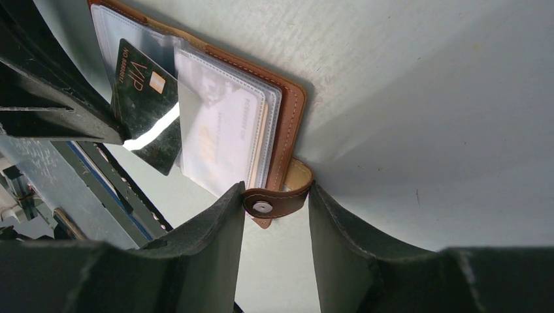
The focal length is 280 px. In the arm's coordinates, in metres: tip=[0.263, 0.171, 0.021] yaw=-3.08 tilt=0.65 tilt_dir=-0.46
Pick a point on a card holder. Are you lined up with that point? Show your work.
Card holder: pixel (289, 174)
Going straight down, the gripper lands at: (276, 188)
Offset right in the image ≈ 0.002 m
Offset up in the image ≈ 0.004 m
Image right, in the arm's axes = (cos(yaw), sin(yaw)) = (cos(-3.08), sin(-3.08)) = (-0.998, -0.062)
Image up, in the arm's axes = (-sin(yaw), cos(yaw)) = (0.062, -0.998)
Move = offset right × image right + offset up × image up = 0.002 × (-0.998, -0.062) + 0.004 × (0.062, -0.998) = (-0.002, -0.004) m
Target = tip + move = (0.263, 0.171) + (-0.002, -0.004) = (0.261, 0.167) m
Length of the move = √((-0.002)² + (-0.004)²) = 0.004 m
Lined up (within 0.02 m)? 0.004 < 0.02, so yes
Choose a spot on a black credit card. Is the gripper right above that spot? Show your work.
Black credit card: pixel (145, 98)
Going straight down, the gripper lands at: (276, 188)
Offset right in the image ≈ -0.089 m
Offset up in the image ≈ 0.033 m
Image right, in the arm's axes = (cos(yaw), sin(yaw)) = (cos(-3.08), sin(-3.08)) = (-0.998, -0.062)
Image up, in the arm's axes = (-sin(yaw), cos(yaw)) = (0.062, -0.998)
Move = offset right × image right + offset up × image up = -0.089 × (-0.998, -0.062) + 0.033 × (0.062, -0.998) = (0.091, -0.027) m
Target = tip + move = (0.263, 0.171) + (0.091, -0.027) = (0.354, 0.144) m
Length of the move = √(0.091² + (-0.027)²) = 0.095 m
Lined up (within 0.02 m)? 0.095 ≥ 0.02, so no
